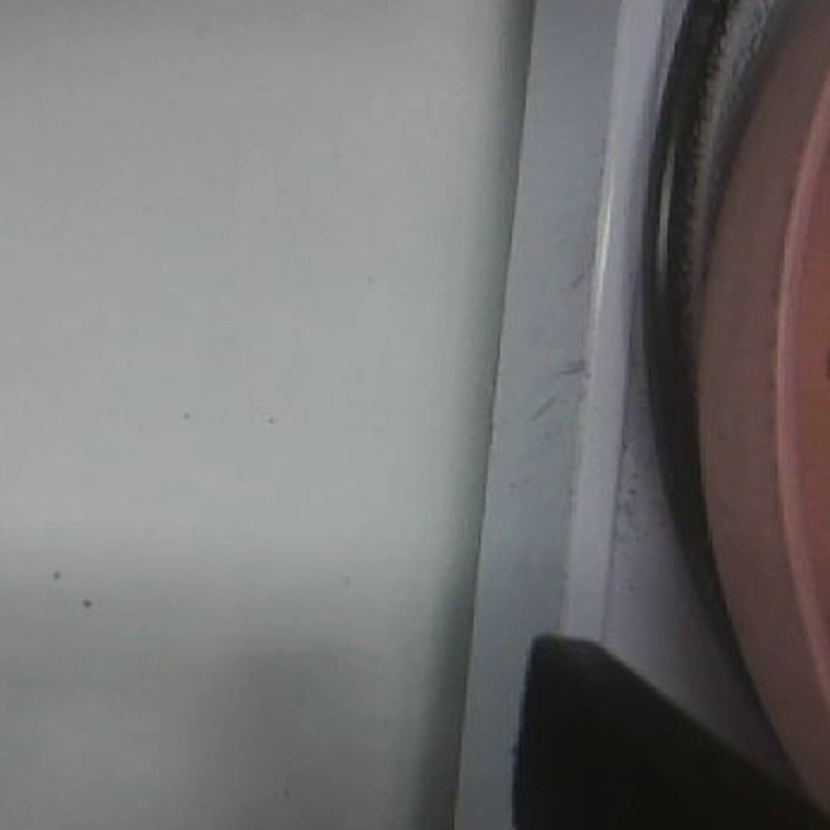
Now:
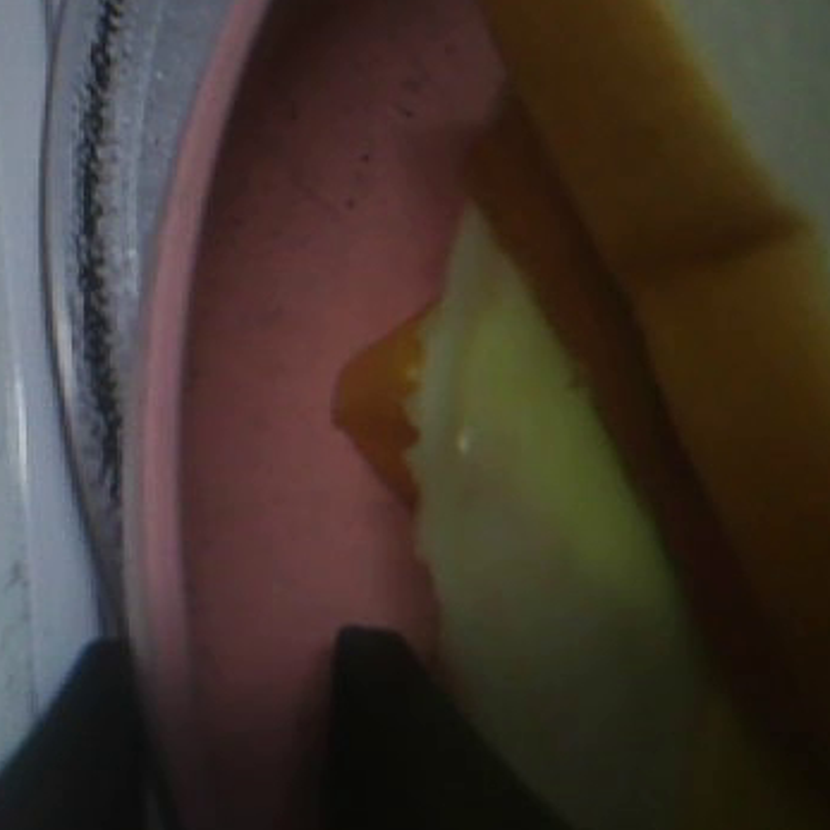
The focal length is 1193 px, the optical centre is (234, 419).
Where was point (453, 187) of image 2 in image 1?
out of view
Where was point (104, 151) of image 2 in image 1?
[702, 125]
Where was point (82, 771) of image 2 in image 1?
on the gripper
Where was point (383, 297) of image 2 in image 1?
out of view
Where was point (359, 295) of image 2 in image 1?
out of view
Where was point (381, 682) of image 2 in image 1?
on the gripper
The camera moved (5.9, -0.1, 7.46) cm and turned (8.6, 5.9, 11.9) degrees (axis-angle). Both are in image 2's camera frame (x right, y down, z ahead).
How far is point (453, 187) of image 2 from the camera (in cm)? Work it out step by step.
Match in image 1: out of view, so can't triangulate
Estimated depth ≈ 14.4 cm
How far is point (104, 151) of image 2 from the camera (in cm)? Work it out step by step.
Match in image 1: (702, 125)
Lens distortion: small
Corrected for the turn = (702, 125) rotated by (-8.6, -5.9, -11.9) degrees = (507, 243)
Parallax in x = 507 − 104 = 403 px
Pixels from centre = 507 − 234 = 273 px
Depth = (focal length × move right − pixels from centre × move ahead) / parallax = (1193 × 5.9 − 273 × 7.46) / 403 = (7038.7 − 2036.58) / 403 = 5002.12 / 403 = 12.4 cm
